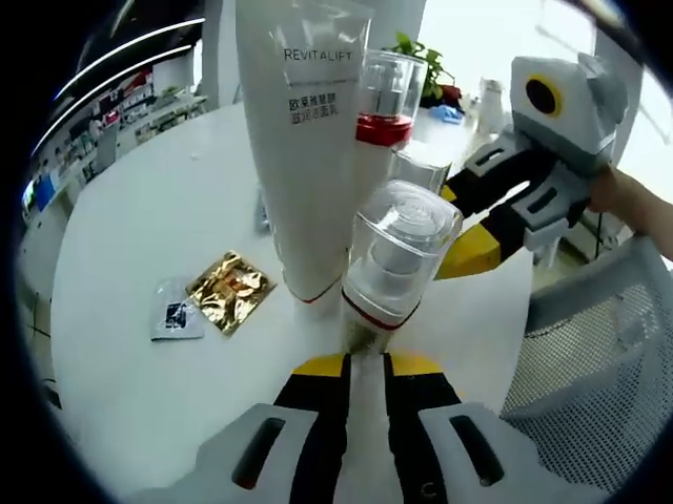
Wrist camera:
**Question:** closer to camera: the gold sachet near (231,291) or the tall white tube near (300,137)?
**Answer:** tall white tube

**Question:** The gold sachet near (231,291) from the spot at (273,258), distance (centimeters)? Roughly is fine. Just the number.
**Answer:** 5

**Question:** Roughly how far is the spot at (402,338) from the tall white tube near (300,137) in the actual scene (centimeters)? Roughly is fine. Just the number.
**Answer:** 15

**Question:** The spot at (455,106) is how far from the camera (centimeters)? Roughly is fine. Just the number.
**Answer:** 107

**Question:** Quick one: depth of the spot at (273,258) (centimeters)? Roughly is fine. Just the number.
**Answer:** 19

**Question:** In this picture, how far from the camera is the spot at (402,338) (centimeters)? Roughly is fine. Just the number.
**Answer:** 16

